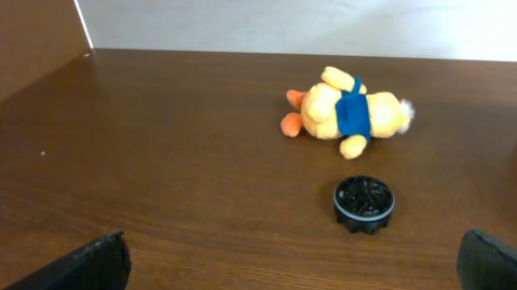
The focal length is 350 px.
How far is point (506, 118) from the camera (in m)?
0.432
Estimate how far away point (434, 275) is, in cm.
26.4
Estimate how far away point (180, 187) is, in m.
0.353
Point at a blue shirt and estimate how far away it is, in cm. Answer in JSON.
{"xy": [349, 115], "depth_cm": 37.2}
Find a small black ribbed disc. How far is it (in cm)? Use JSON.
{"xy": [366, 202], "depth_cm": 30.0}
